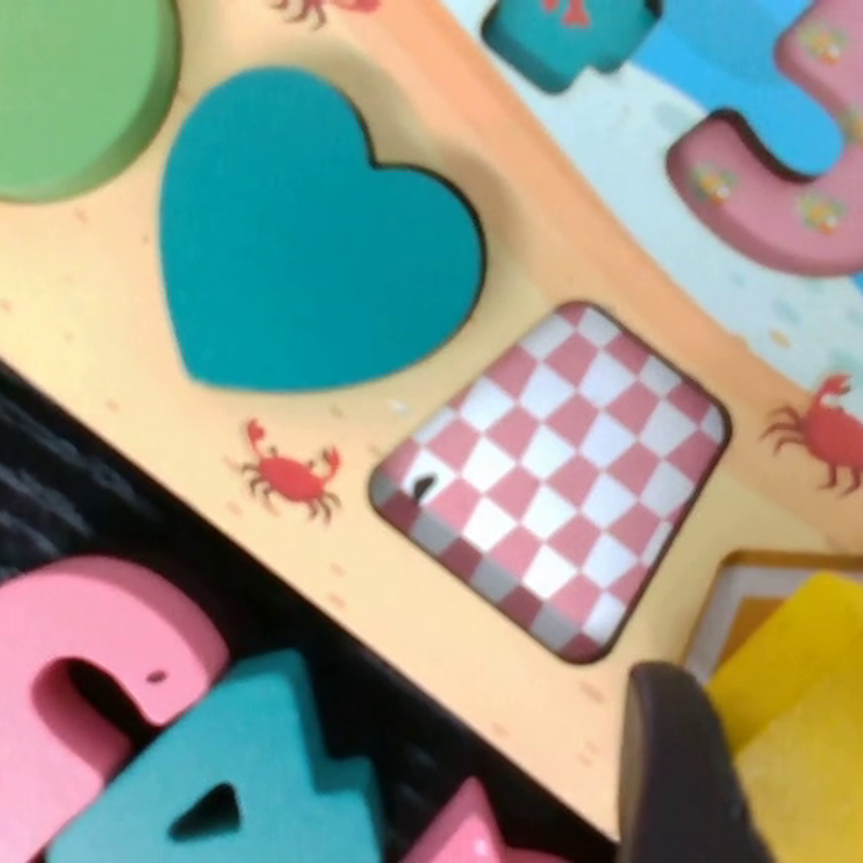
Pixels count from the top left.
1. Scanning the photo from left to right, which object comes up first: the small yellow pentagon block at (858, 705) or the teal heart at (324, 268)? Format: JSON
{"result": "the teal heart"}
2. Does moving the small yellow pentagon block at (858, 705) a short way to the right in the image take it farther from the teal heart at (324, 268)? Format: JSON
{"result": "yes"}
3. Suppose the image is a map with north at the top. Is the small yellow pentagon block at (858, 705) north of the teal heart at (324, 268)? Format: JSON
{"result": "no"}
